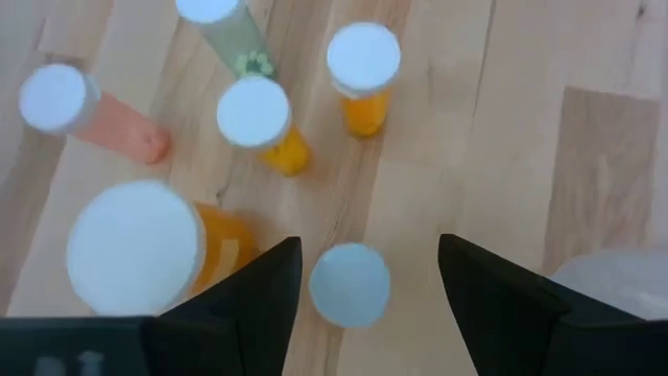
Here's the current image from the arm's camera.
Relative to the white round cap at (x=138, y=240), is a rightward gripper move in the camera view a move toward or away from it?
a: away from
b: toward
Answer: a
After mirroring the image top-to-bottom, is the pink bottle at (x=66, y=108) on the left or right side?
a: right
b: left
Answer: b
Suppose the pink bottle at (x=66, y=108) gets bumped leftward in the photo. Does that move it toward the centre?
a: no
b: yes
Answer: a
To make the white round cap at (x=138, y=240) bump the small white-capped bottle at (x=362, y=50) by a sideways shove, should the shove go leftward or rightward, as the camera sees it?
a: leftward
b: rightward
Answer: b
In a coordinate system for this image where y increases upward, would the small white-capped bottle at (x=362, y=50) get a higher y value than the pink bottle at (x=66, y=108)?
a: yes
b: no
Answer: a
